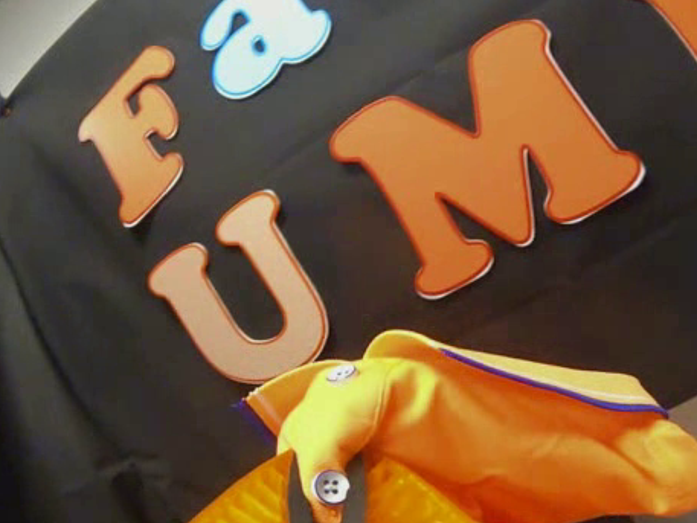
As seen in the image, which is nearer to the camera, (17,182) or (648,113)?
(648,113)

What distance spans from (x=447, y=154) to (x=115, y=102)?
2.158 ft

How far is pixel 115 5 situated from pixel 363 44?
2.154 ft

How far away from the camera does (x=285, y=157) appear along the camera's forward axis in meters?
0.733

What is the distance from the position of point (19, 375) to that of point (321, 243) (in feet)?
2.344

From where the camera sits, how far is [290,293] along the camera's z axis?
732 millimetres

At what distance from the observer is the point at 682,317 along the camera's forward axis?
0.588 m

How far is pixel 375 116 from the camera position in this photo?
2.253ft

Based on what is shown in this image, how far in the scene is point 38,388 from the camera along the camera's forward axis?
0.818 meters

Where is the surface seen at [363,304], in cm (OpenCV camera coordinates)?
(2.2, 7.1, 70.9)

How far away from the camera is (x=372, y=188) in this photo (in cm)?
69.5

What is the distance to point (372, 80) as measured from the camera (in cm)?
68.8

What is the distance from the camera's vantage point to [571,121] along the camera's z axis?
2.004 feet

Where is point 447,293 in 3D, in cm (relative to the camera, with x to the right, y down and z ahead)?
(13.8, 5.2, 67.5)

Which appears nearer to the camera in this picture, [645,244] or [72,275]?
[645,244]

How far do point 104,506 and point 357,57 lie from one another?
3.329 ft
